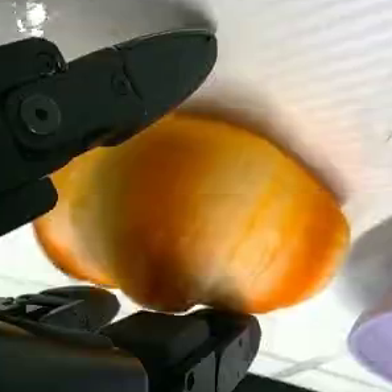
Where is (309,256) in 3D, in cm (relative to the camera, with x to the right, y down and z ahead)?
(3.2, 1.7, 14.9)

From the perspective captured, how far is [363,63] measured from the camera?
12.0 cm

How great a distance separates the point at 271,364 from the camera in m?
0.430

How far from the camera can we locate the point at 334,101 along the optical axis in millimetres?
132

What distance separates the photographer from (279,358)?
403 mm

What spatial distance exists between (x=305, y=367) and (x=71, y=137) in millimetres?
368

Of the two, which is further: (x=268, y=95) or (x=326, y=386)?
(x=326, y=386)

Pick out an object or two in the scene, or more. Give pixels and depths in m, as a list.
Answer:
- bread (194, 231): 0.133 m

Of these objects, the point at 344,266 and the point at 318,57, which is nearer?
the point at 318,57

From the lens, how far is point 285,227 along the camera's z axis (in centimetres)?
14.2

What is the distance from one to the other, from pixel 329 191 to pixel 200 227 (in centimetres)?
5.4

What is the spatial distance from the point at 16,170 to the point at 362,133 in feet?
0.311

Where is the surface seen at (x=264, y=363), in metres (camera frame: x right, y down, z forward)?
(0.058, 0.143, 0.436)

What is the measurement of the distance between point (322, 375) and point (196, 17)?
36.6cm

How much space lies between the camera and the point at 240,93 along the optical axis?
5.44 inches

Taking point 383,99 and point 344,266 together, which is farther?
point 344,266

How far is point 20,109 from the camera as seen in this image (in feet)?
0.255

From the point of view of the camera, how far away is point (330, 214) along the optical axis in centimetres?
15.6
